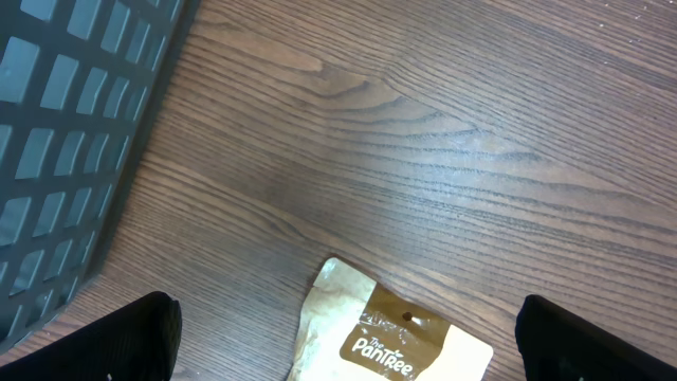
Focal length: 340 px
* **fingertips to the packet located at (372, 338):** 7.3 in
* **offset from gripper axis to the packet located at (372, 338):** 1.0 in to the right / 5.7 in down
